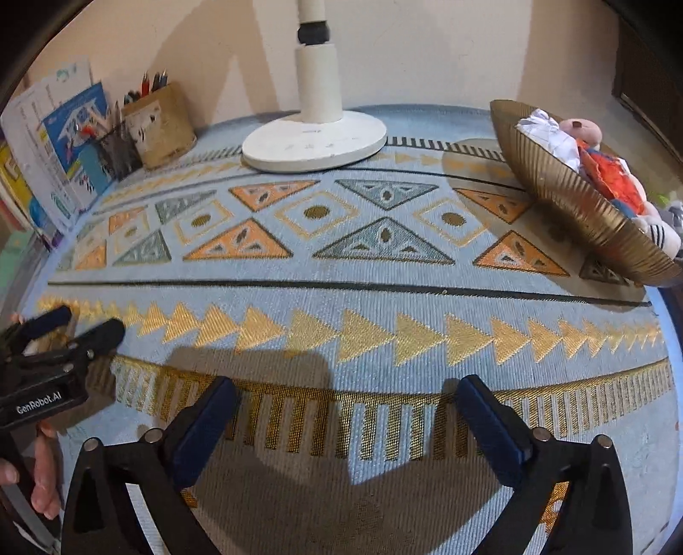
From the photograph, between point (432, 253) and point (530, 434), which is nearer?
point (530, 434)

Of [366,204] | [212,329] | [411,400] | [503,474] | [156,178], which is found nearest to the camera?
[503,474]

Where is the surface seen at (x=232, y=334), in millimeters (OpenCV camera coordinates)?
(-60, 17, 132)

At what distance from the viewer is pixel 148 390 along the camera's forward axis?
4.48 inches

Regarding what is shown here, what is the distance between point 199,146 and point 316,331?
0.36 metres

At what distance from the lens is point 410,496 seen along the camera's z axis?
0.282 feet

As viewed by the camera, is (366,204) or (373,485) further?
(366,204)

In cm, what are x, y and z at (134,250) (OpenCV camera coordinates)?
(-19.1, -4.7, 18.1)

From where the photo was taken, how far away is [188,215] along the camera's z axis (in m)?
0.20

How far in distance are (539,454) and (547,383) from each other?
0.248 feet

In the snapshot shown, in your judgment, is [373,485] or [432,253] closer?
[373,485]

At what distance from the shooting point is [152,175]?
270 mm

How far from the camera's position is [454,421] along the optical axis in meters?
0.10

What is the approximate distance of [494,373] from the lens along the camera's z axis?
11.3cm

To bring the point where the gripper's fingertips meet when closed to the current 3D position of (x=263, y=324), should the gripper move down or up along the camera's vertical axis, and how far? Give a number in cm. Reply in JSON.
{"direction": "up", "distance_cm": 2.5}

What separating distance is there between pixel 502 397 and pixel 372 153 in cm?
22.4

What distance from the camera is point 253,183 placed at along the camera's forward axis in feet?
0.70

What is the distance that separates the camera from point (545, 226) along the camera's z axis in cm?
17.1

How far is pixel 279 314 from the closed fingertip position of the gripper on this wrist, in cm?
4.8

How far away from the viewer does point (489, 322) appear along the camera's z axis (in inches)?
5.04

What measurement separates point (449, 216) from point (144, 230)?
10.76 inches

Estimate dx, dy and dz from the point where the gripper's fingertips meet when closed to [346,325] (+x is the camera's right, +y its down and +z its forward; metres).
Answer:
(0.000, -0.025, 0.003)

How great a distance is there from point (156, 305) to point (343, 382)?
0.13 meters

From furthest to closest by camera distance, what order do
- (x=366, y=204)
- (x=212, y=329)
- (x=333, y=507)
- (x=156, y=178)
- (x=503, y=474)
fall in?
(x=156, y=178)
(x=366, y=204)
(x=212, y=329)
(x=333, y=507)
(x=503, y=474)

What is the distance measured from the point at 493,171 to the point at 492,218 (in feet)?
0.30

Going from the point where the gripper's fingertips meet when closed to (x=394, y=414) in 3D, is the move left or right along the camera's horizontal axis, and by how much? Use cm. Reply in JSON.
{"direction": "right", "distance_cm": 2.1}

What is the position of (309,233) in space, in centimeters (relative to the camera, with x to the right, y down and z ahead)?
(-2.3, -4.6, 17.1)
